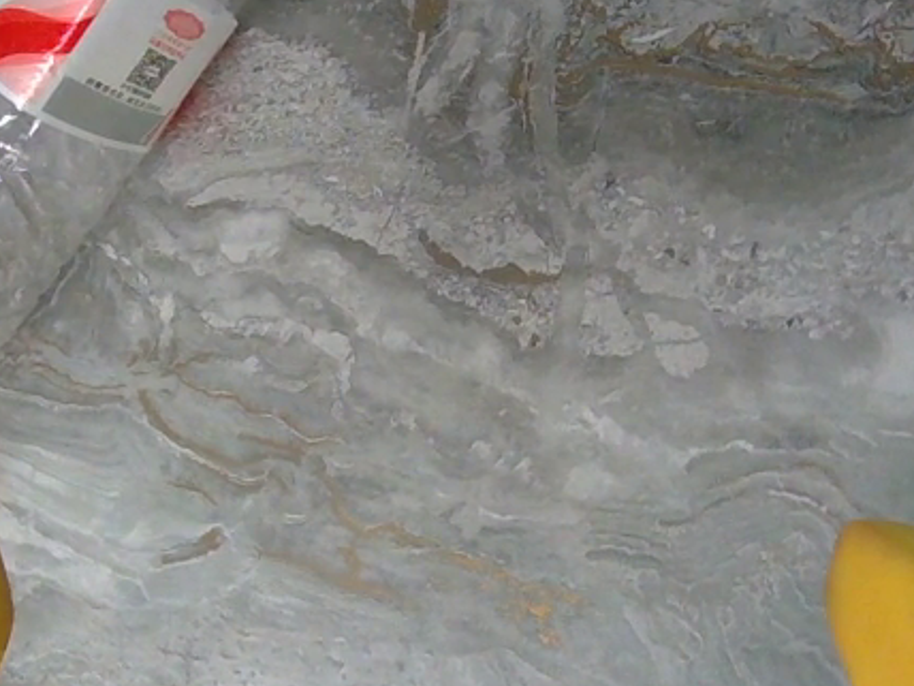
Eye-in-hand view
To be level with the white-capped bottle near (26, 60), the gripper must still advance 146 millimeters.
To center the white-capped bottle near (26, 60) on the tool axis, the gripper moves 99 millimeters left and 26 millimeters up.
